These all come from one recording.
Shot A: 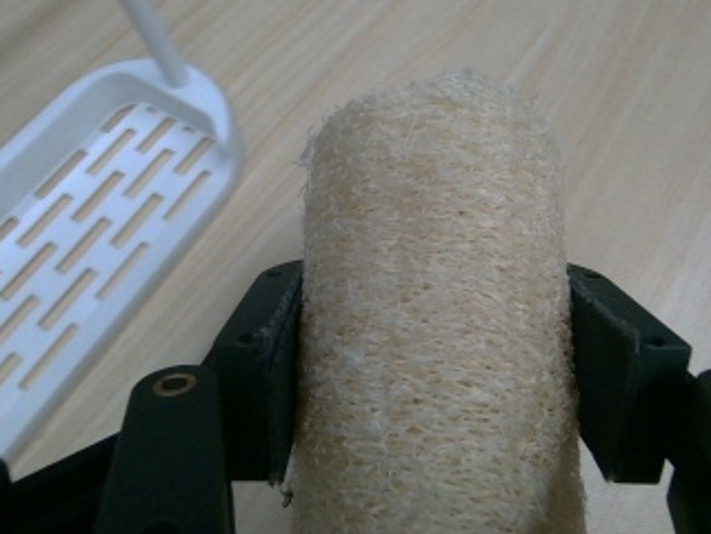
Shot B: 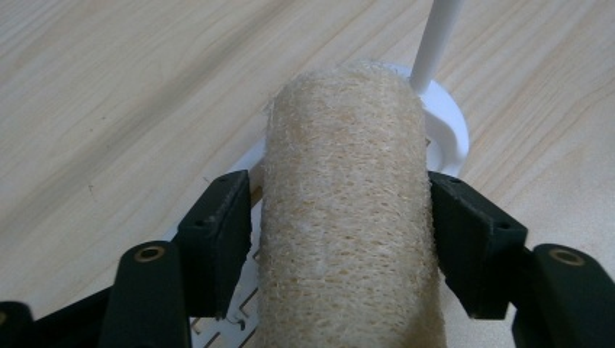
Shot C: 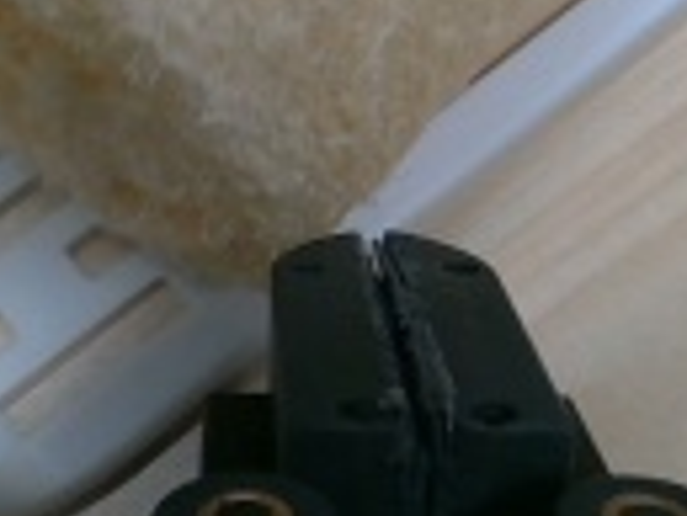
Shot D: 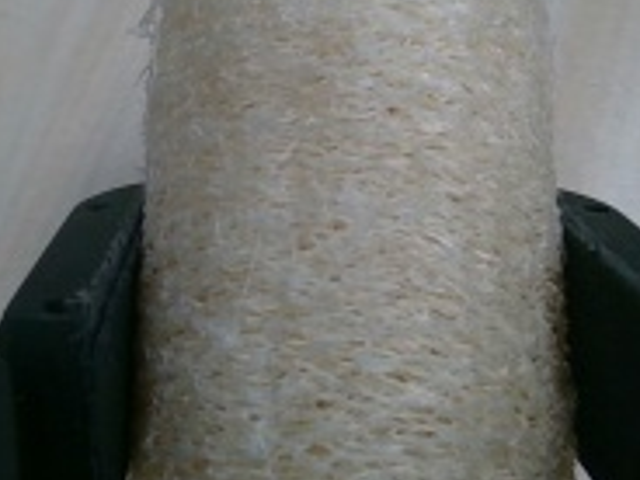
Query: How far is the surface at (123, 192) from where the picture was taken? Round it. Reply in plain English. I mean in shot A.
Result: 17 centimetres, roughly.
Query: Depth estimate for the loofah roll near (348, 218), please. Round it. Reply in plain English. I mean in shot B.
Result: The loofah roll near (348, 218) sits about 6 centimetres away.
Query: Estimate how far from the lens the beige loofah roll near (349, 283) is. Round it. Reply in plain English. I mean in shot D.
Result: Approximately 6 centimetres.
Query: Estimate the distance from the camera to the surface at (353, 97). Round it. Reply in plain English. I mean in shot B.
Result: Looks like 7 centimetres.
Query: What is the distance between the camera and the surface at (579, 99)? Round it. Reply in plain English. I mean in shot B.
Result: Around 13 centimetres.
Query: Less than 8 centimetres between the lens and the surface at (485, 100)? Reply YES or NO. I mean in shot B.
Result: NO
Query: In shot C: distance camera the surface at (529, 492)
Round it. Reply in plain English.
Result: The camera is 8 centimetres from the surface at (529, 492).
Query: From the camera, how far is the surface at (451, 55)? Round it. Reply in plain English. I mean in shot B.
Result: Somewhere near 14 centimetres.
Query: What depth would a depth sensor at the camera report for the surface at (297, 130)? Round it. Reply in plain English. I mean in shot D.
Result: 6 centimetres or so.
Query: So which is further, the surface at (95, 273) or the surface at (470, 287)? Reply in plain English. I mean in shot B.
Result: Looks like the surface at (95, 273).
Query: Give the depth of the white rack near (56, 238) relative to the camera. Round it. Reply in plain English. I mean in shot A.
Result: Roughly 16 centimetres.
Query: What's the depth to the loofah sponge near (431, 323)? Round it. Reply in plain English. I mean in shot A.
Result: Around 6 centimetres.
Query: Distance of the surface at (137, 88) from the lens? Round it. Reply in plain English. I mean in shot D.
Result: Depth: 14 centimetres.
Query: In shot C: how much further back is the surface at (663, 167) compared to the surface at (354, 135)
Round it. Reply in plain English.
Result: Around 4 centimetres, I think.
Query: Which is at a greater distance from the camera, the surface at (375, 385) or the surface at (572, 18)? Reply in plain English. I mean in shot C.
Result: The surface at (572, 18) is further away.
